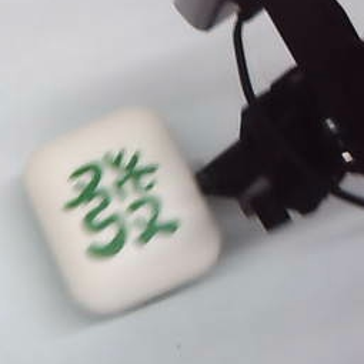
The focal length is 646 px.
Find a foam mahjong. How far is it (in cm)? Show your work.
Position in the image: (119, 210)
Endpoints: (84, 128), (159, 296)
Apparent span = √((159 − 84)² + (296 − 128)²) = 184 px
Physical span ≈ 10.0 cm
Depth = focal length × physical span ÷ apparent span = 646 × 10.0 ÷ 184 = 35.1 cm
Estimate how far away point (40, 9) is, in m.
0.429
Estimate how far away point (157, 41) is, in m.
0.432
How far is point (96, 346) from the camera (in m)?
0.377
